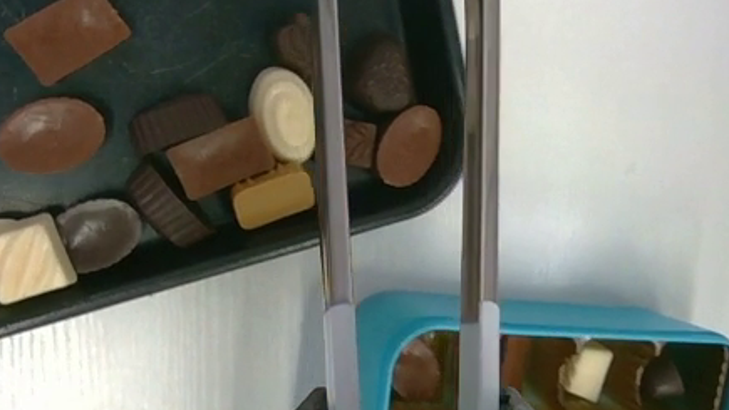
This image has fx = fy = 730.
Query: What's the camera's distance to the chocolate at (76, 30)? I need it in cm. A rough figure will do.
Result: 25
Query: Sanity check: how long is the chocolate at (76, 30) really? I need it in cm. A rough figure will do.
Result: 4
